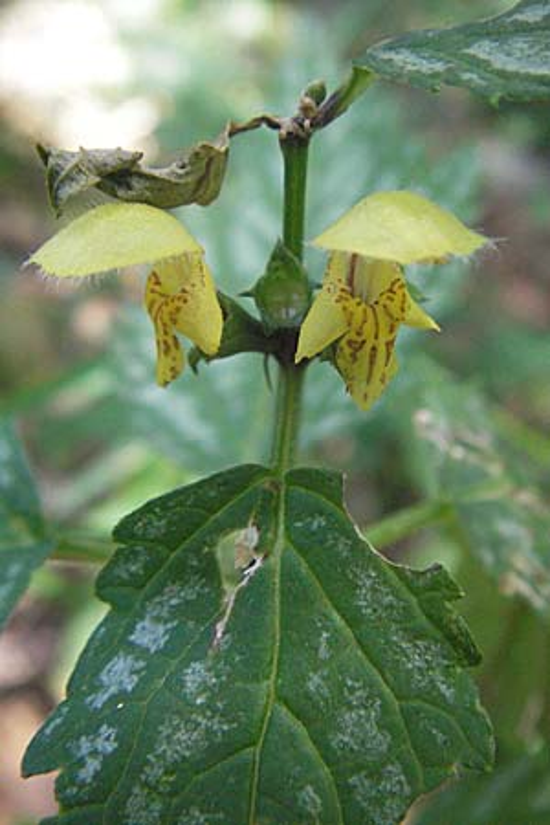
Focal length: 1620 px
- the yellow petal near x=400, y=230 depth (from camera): 127 millimetres
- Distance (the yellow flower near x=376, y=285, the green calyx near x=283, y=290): 8 millimetres
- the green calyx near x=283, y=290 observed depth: 135 millimetres
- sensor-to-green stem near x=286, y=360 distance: 141 millimetres
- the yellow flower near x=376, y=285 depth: 132 millimetres
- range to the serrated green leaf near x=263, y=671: 128 millimetres
